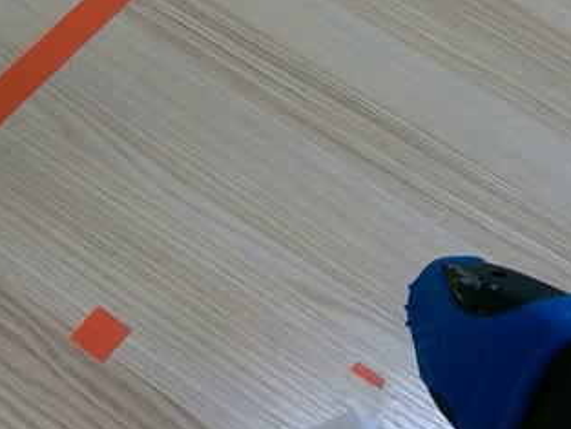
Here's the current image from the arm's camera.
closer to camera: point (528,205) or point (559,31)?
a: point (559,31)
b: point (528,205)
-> b
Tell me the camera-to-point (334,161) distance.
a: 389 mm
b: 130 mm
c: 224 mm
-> a
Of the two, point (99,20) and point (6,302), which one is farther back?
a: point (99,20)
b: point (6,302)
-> a
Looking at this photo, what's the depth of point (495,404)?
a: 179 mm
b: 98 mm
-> b
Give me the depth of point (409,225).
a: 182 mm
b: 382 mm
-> b
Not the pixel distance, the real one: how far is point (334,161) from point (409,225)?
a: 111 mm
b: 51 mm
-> b
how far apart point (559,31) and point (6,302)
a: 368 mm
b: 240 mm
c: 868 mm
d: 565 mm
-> a
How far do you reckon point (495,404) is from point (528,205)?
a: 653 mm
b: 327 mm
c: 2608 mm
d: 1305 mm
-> b
